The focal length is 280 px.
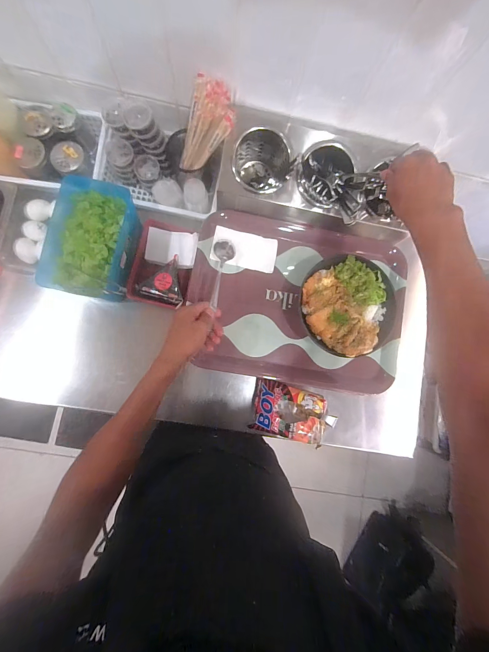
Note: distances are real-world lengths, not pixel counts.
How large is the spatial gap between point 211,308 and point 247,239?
180 mm

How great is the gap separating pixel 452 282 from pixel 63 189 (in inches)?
25.23

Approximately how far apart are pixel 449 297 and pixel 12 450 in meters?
1.80

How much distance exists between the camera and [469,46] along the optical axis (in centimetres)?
36.5

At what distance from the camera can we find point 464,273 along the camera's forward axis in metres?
0.29

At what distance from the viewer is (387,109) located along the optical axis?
473 mm

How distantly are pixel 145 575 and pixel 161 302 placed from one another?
47.0 centimetres

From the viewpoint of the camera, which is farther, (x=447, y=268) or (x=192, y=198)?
(x=192, y=198)

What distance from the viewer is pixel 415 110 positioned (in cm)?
46.6

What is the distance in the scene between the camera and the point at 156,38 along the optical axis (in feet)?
1.42

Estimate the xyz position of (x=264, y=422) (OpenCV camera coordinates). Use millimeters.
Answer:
(42, 199, 585)

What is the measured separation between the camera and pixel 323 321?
50.0 centimetres

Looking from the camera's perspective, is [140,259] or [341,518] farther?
[341,518]

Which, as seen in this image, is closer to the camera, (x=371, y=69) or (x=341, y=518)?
(x=371, y=69)

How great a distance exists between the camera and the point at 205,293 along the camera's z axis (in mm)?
569

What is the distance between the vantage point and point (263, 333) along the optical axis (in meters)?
0.56

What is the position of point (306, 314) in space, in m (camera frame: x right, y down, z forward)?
(0.112, -0.021, 0.509)

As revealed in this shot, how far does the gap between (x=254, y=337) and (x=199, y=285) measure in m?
0.15

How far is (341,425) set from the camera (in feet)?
2.09

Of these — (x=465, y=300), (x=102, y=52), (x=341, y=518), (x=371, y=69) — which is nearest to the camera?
(x=465, y=300)

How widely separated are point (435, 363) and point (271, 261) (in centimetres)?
35.0

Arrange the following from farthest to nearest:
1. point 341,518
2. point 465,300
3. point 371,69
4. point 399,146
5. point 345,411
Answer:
point 341,518
point 345,411
point 399,146
point 371,69
point 465,300

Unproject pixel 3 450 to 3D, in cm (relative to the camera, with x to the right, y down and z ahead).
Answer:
(-114.6, 59.2, 134.5)
